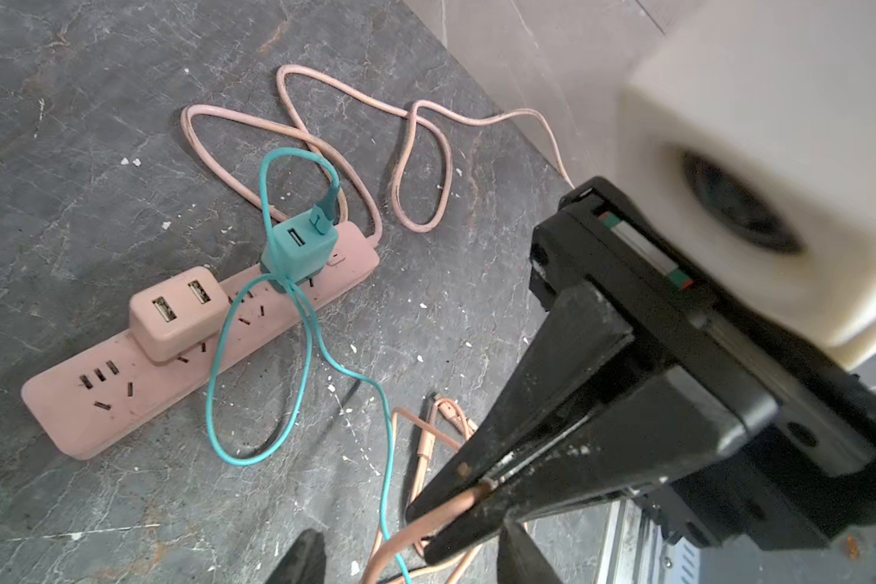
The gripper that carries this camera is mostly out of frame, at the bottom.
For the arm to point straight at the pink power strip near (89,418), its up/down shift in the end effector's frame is 4cm down.
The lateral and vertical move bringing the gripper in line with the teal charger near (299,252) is 7cm to the left and 2cm up.
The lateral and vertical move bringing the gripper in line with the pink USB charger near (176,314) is 12cm to the left and 0cm up.
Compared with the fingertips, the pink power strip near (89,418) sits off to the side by 16cm to the left.
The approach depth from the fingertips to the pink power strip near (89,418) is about 10cm.
